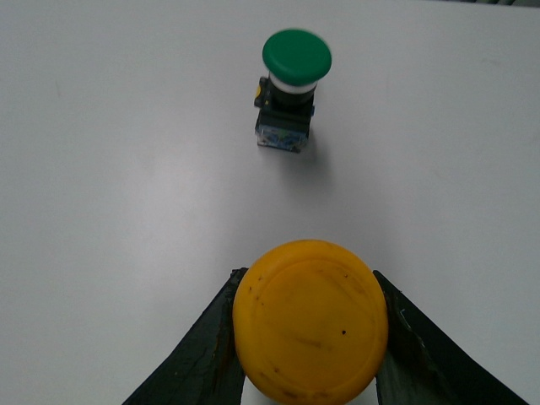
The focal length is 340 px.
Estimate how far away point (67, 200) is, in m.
0.208
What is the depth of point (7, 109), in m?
0.228
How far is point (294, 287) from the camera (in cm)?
7.6
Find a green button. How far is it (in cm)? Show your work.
Pixel: (297, 55)
Edge pixels: (274, 33), (319, 79)
Size in pixels = sqrt((319 - 274)**2 + (79 - 33)**2) = 64 px
Physical size ~ 3.4 cm
Depth = focal length * physical size / size in pixels = 340 * 3.4 / 64 = 18.1 cm
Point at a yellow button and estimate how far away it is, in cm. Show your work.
Pixel: (310, 320)
Edge pixels: (234, 322), (386, 322)
Size in pixels = 386 - 234 = 152 px
Physical size ~ 3.5 cm
Depth = focal length * physical size / size in pixels = 340 * 3.5 / 152 = 7.8 cm
